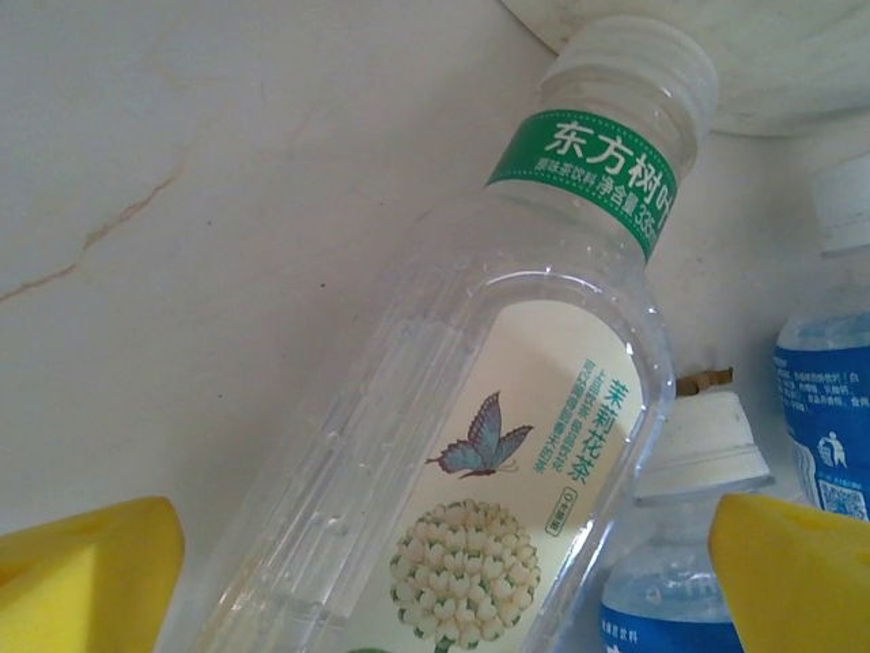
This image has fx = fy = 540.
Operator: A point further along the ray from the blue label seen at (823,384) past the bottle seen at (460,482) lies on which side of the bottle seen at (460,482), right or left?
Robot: left
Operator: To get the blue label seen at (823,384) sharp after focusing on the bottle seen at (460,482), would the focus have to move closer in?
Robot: no
